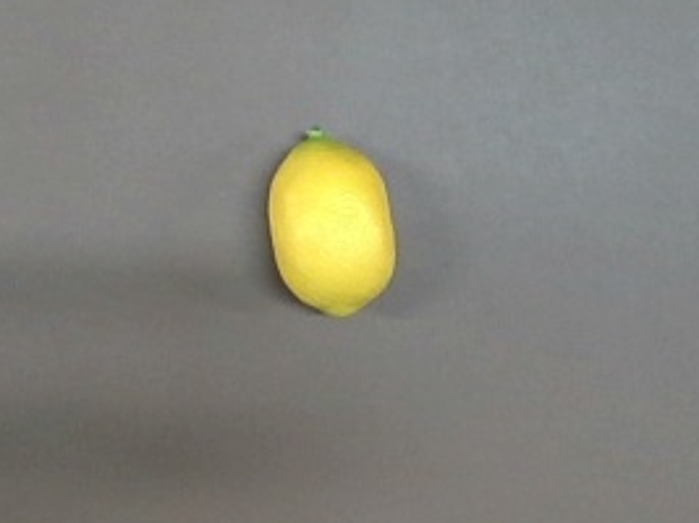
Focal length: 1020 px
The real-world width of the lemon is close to 2.3 in.
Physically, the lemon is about 3.7 in in length.
